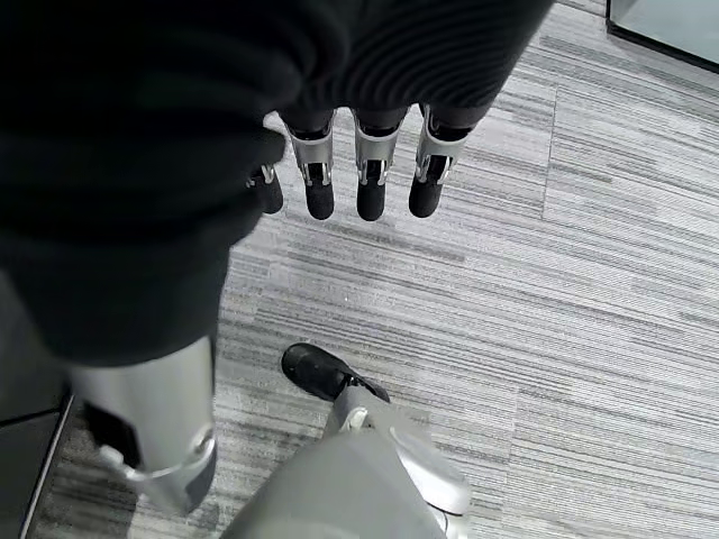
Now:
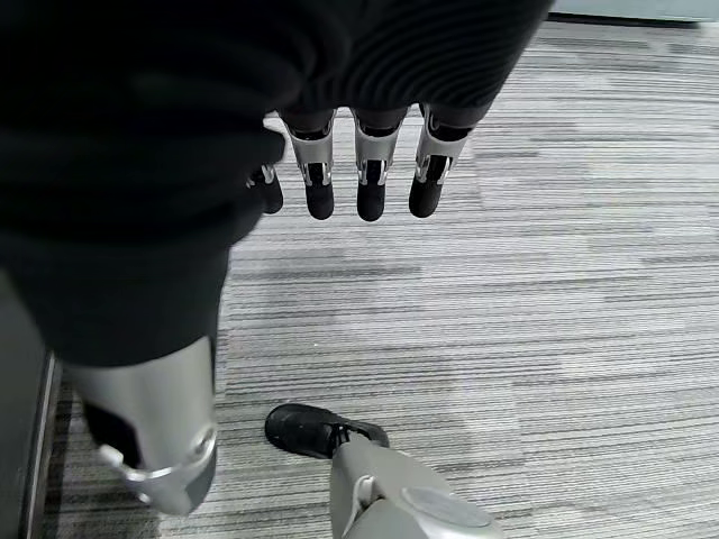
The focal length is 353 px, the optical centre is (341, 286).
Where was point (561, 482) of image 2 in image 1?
[536, 490]
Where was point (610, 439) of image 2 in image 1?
[595, 468]
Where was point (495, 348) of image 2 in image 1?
[513, 353]
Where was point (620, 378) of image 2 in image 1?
[622, 417]
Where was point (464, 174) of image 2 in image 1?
[534, 180]
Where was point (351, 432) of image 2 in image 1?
[358, 386]
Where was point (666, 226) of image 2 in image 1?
[713, 288]
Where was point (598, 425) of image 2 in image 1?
[587, 451]
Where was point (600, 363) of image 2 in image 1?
[608, 396]
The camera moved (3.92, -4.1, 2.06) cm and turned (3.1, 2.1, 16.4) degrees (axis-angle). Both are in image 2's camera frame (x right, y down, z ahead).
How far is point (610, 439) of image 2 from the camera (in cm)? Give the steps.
Same point in image 1: (595, 468)
Lens distortion: small
Without the rotation = (595, 468) rotated by (-3.1, -2.1, -16.4) degrees = (625, 409)
Shift in y = 409 - 439 = -30 px
Pixels from centre = 409 - 286 = 123 px
Depth = (focal length * move down - pixels from centre * move ahead) / shift = (353 * (-4.1) - 123 * 2.06) / (-30) = (-1447.3 - 253.38) / (-30) = -1700.68 / (-30) = 56.7 cm
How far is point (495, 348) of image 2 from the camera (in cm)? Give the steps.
Same point in image 1: (513, 353)
Lens distortion: small
Without the rotation = (513, 353) rotated by (-3.1, -2.1, -16.4) degrees = (513, 322)
Shift in y = 322 - 348 = -26 px
Pixels from centre = 322 - 286 = 36 px
Depth = (focal length * move down - pixels from centre * move ahead) / shift = (353 * (-4.1) - 36 * 2.06) / (-26) = (-1447.3 - 74.16) / (-26) = -1521.46 / (-26) = 58.5 cm
